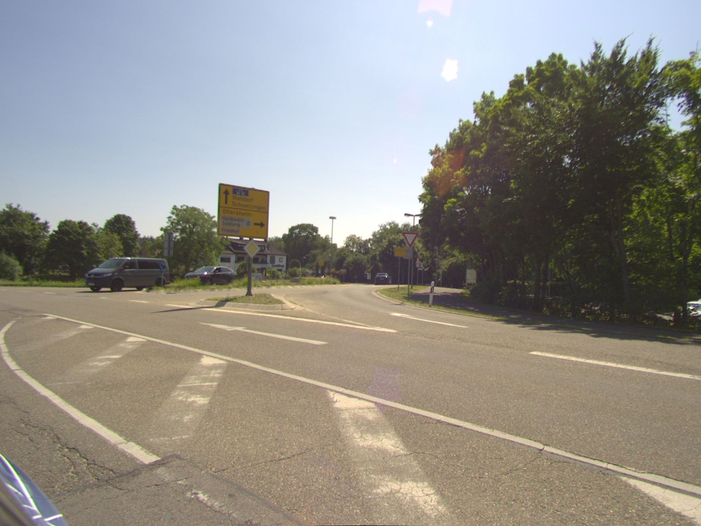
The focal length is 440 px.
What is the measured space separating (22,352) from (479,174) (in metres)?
20.0

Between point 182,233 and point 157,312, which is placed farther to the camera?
point 182,233

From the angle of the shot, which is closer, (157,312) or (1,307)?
(157,312)

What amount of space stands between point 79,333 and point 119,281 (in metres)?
17.4

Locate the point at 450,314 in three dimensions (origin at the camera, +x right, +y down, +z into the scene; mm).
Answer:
(3406, 1685, 14722)

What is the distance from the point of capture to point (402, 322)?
11075 millimetres

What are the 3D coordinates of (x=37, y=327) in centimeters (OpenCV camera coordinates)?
(-750, 151, 1077)

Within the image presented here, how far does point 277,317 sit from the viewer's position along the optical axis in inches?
469

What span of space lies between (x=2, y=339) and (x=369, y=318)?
26.1ft

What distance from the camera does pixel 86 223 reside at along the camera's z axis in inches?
2700

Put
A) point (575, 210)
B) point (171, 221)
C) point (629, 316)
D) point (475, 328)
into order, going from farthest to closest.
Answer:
1. point (171, 221)
2. point (629, 316)
3. point (575, 210)
4. point (475, 328)

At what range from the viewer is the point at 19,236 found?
7018 cm

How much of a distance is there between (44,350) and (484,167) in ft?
63.2

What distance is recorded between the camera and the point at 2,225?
64.3 m

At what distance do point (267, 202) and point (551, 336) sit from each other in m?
12.9

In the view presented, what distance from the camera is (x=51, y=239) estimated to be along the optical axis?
6551 cm

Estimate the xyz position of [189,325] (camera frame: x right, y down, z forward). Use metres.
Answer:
(-3.85, 1.47, 10.61)

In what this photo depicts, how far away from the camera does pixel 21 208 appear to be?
223 ft

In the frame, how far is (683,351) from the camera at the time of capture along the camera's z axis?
7501 mm

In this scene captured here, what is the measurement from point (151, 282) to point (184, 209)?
38.5 m

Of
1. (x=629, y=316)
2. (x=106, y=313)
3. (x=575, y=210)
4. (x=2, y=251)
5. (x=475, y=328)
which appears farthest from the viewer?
(x=2, y=251)

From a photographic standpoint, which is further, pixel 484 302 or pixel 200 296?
pixel 484 302

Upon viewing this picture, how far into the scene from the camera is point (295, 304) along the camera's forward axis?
15375 millimetres
